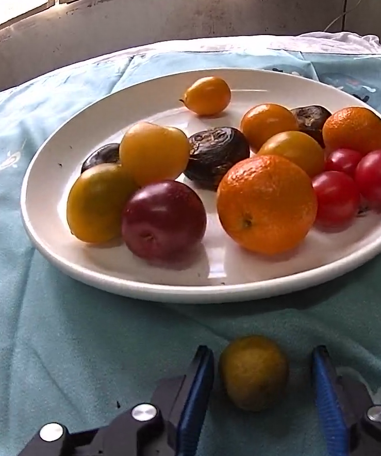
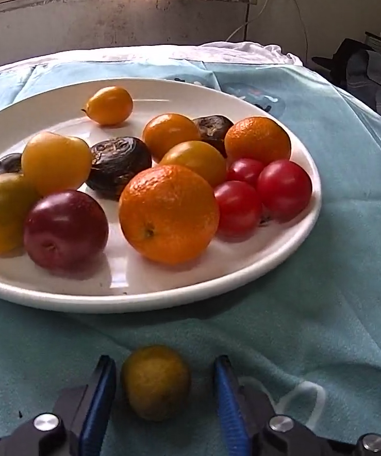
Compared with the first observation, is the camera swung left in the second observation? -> no
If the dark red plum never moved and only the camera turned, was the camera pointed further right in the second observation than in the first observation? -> yes
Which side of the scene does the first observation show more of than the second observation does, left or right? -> left
